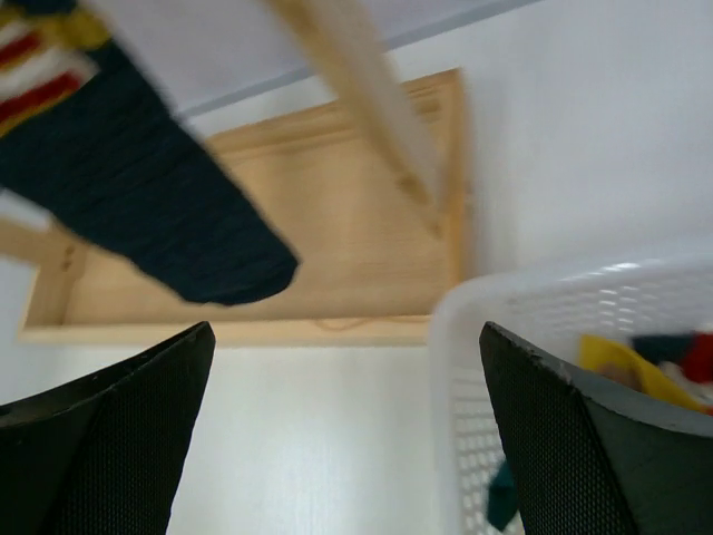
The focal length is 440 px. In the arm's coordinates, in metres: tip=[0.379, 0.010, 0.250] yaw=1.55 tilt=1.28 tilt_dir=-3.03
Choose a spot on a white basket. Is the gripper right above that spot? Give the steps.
White basket: pixel (654, 289)
Where the gripper would land: (439, 378)
Offset right in the image ≈ 0.124 m
Offset up in the image ≈ 0.046 m
Image right, in the arm's axes = (cos(yaw), sin(yaw)) = (cos(1.55), sin(1.55)) = (0.021, 1.000)
Image up, in the arm's axes = (-sin(yaw), cos(yaw)) = (-1.000, 0.021)
Move = offset right × image right + offset up × image up = 0.124 × (0.021, 1.000) + 0.046 × (-1.000, 0.021) = (-0.043, 0.125) m
Goal = tip + move = (0.379, 0.010) + (-0.043, 0.125) = (0.336, 0.135) m
Distance to move = √((-0.043)² + 0.125²) = 0.132 m
Lined up (within 0.02 m)? 0.132 ≥ 0.02, so no
